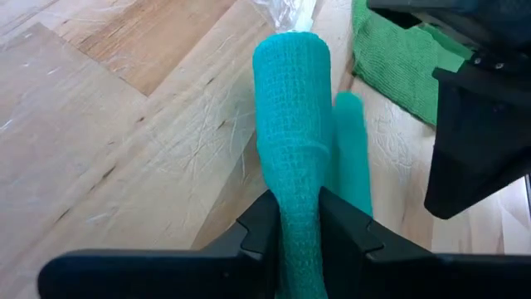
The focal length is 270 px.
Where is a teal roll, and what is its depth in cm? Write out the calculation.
Pixel: (292, 54)
Opposite edges: (262, 167), (328, 164)
Size in the image = sqrt((328 - 262)**2 + (167 - 164)**2) = 66 px
Actual size ~ 2.4 cm
Depth = focal length * actual size / size in the image = 270 * 2.4 / 66 = 9.8 cm
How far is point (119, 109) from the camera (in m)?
0.100
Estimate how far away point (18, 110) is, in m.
0.085
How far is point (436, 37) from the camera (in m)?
0.242
